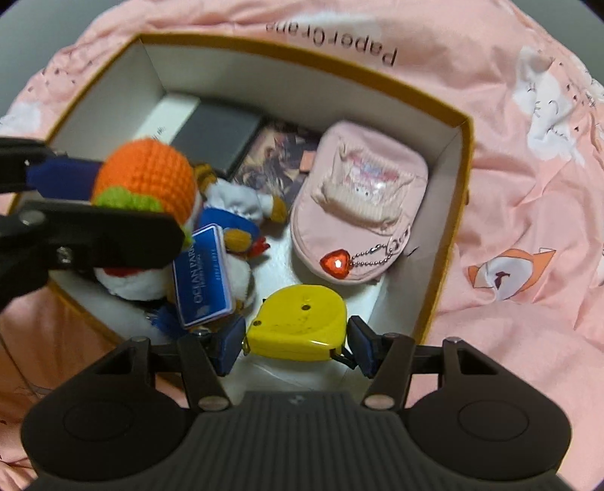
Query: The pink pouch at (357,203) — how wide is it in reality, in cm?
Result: 8.4
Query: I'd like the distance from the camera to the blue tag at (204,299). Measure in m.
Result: 0.159
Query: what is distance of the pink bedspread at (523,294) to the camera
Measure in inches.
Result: 7.1
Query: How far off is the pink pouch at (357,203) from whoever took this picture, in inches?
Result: 7.5
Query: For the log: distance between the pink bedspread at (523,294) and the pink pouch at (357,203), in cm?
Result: 16.5
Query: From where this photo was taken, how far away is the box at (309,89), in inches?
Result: 7.6
